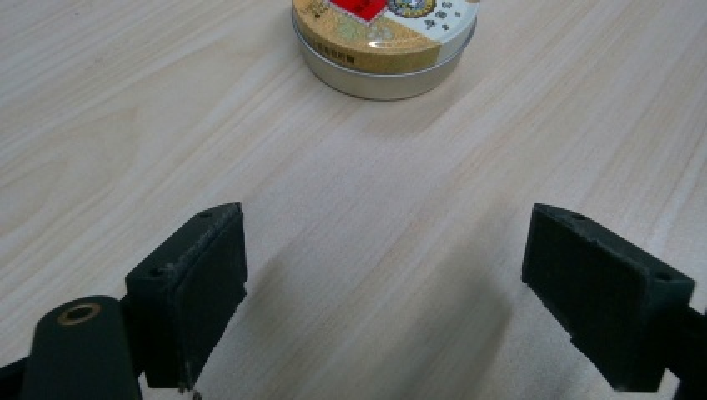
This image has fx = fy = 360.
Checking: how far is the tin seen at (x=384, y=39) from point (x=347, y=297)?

8.6 cm

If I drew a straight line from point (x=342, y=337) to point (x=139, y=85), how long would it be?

12.6 cm

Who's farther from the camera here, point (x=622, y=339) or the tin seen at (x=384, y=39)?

the tin seen at (x=384, y=39)

